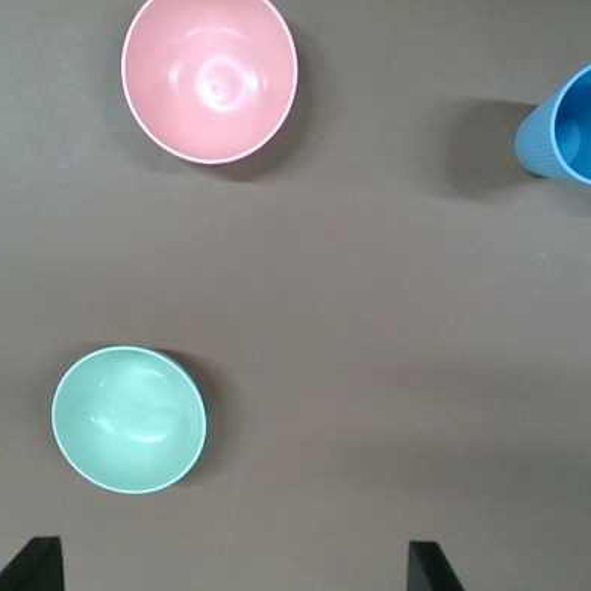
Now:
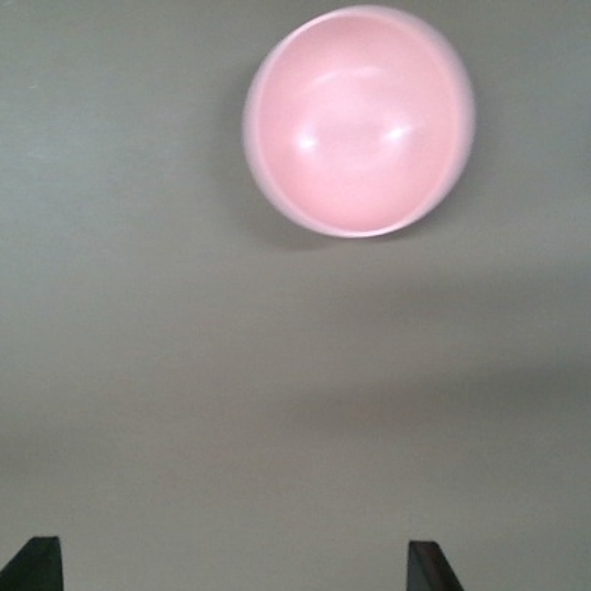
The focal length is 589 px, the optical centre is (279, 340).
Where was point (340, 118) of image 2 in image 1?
[208, 67]
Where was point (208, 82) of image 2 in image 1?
[109, 11]
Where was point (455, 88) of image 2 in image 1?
[294, 60]
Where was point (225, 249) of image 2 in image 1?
[96, 156]
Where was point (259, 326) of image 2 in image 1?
[112, 229]
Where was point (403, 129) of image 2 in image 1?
[254, 85]
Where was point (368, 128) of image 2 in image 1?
[230, 81]
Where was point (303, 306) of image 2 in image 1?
[152, 220]
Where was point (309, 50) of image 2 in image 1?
[187, 1]
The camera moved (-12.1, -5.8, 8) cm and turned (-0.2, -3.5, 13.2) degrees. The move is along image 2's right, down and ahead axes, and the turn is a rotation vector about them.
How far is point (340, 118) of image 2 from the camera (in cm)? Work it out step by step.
Same point in image 1: (208, 67)
Lens distortion: small
Corrected for the turn = (208, 67) rotated by (0.2, 3.5, -13.2) degrees = (184, 86)
Disparity in x = 184 - 340 = -156 px
Pixels from centre = 184 - 279 = -95 px
Depth = (focal length · move right - pixels from centre · move ahead) / disparity = (589 · (-12.1) - (-95) · 8) / (-156) = (-7126.9 - (-760)) / (-156) = -6366.9 / (-156) = 40.8 cm
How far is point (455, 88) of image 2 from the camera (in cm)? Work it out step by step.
Same point in image 1: (294, 60)
Lens distortion: small
Corrected for the turn = (294, 60) rotated by (0.2, 3.5, -13.2) degrees = (265, 57)
Disparity in x = 265 - 455 = -190 px
Pixels from centre = 265 - 279 = -14 px
Depth = (focal length · move right - pixels from centre · move ahead) / disparity = (589 · (-12.1) - (-14) · 8) / (-190) = (-7126.9 - (-112)) / (-190) = -7014.9 / (-190) = 36.9 cm
